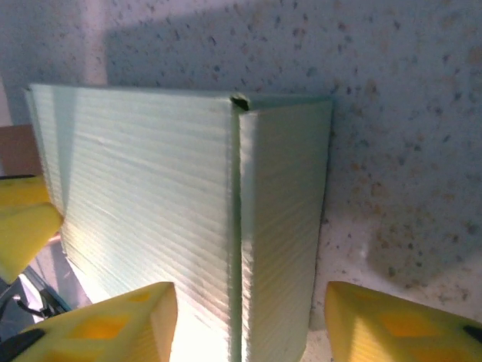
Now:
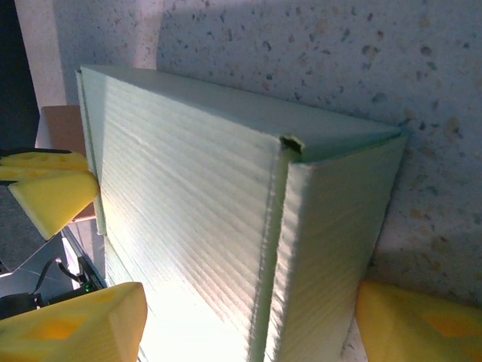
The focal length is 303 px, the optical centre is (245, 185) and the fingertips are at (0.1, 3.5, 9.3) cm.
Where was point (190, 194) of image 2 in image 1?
[157, 175]
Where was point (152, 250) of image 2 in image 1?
[123, 248]
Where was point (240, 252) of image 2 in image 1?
[209, 210]
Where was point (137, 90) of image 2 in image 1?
[95, 92]
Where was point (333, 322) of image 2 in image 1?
[299, 277]
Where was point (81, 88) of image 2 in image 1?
[32, 106]
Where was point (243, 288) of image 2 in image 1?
[216, 243]
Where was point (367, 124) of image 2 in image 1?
[304, 95]
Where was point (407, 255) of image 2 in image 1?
[353, 205]
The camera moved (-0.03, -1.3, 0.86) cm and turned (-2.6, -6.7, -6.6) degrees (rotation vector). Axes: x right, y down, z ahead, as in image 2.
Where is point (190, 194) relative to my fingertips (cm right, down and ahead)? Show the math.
Same point in image 1: (157, 175)
Lens distortion: small
With the camera's turn undone = (157, 175) rotated by (2.6, 6.7, 6.6) degrees = (196, 154)
Shift in y = 154 − 194 = -40 px
Pixels from centre = 154 − 185 = -31 px
Depth = (focal length × move down − pixels from centre × move ahead) ÷ shift = (303 × (-1.3) − (-31) × 0.86) ÷ (-40) = (-393.9 − (-26.66)) ÷ (-40) = -367.24 ÷ (-40) = 9.2 cm
Right of the camera = (x − centre x) × depth ÷ focal length = (190 − 245) × 9.2 ÷ 303 = -1.7 cm
Down from the camera = (y − centre y) × depth ÷ focal length = (194 − 185) × 9.2 ÷ 303 = 0.3 cm
From the fingertips = (right, down, depth) − fingertips = (-1.7, 0.3, 9.2) − (0.1, 3.5, 9.3) = (-1.8, -3.2, -0.1) cm
Between the fingers? no
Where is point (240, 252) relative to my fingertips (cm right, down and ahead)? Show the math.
Same point in image 1: (209, 210)
Lens distortion: small
With the camera's turn undone = (209, 210) rotated by (2.6, 6.7, 6.6) degrees = (243, 194)
Shift in y = 194 − 252 = -58 px
Pixels from centre = 194 − 185 = 9 px
Depth = (focal length × move down − pixels from centre × move ahead) ÷ shift = (303 × (-1.3) − 9 × 0.86) ÷ (-58) = (-393.9 − 7.74) ÷ (-58) = -401.64 ÷ (-58) = 6.9 cm
Right of the camera = (x − centre x) × depth ÷ focal length = (240 − 245) × 6.9 ÷ 303 = -0.1 cm
Down from the camera = (y − centre y) × depth ÷ focal length = (252 − 185) × 6.9 ÷ 303 = 1.5 cm
From the fingertips = (right, down, depth) − fingertips = (-0.1, 1.5, 6.9) − (0.1, 3.5, 9.3) = (-0.2, -2.0, -2.4) cm
Between the fingers? no
